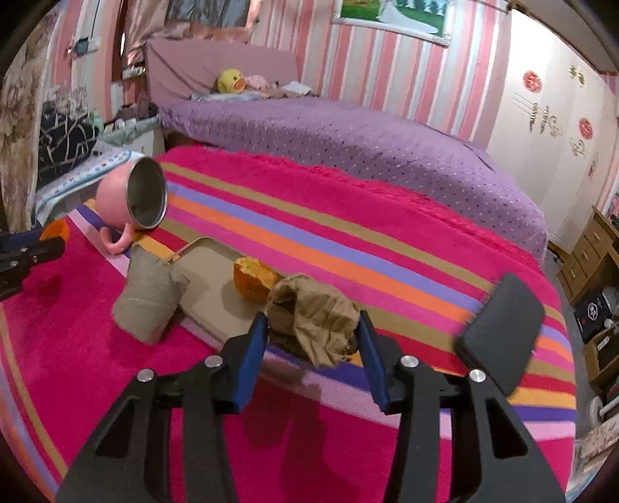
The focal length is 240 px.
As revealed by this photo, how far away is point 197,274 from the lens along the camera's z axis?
18.6cm

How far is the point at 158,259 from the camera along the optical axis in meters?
0.133

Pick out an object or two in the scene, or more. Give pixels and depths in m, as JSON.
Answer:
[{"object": "tray", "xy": [209, 286], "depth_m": 0.179}, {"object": "crumpled brown paper", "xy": [313, 317], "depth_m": 0.107}]

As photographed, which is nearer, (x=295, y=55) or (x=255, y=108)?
(x=255, y=108)

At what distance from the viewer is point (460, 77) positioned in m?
1.634

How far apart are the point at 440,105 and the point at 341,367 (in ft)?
9.319

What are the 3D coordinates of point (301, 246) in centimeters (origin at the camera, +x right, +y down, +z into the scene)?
(-0.9, -0.7, 22.4)

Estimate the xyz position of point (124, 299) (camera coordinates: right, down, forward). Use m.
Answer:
(-0.120, 0.029, 0.117)

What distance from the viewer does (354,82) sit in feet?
7.219

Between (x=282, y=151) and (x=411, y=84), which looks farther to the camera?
(x=411, y=84)

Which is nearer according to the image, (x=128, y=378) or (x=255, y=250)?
(x=128, y=378)

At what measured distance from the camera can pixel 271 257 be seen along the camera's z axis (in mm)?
211

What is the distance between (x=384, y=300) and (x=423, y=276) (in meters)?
0.054

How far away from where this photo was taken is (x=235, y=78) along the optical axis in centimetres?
139.7

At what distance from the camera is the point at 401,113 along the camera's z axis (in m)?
2.205

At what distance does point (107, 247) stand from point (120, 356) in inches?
4.80

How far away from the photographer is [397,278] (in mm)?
207

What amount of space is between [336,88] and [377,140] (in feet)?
7.085
